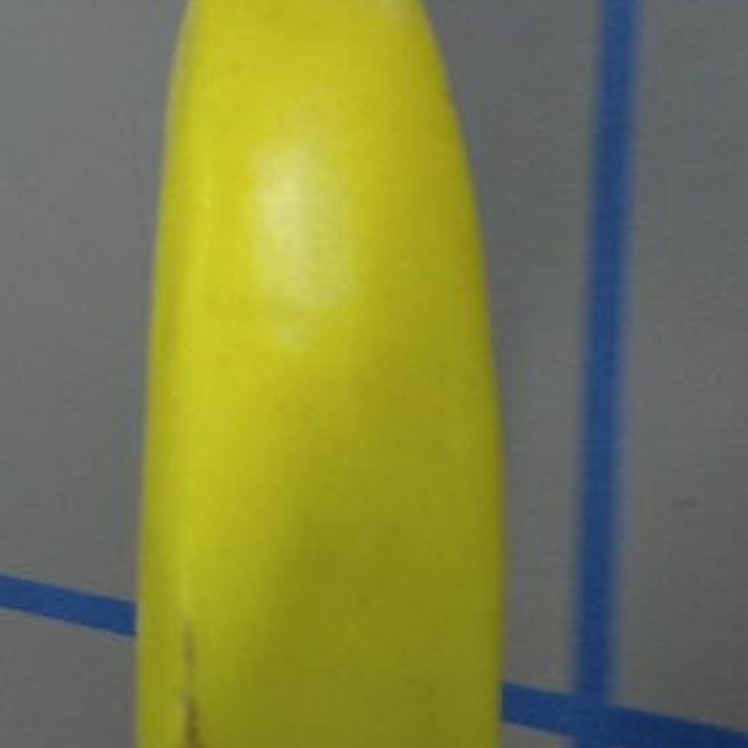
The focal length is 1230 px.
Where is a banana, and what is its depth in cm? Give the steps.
Location: (319, 546)
Edge pixels: (150, 383), (492, 383)
Apparent size = 492 − 150 = 342 px
Real size ≈ 3.6 cm
Depth = focal length × real size ÷ apparent size = 1230 × 3.6 ÷ 342 = 12.9 cm
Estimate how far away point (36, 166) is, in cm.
42.1
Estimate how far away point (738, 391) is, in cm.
30.4
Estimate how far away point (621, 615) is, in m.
0.306
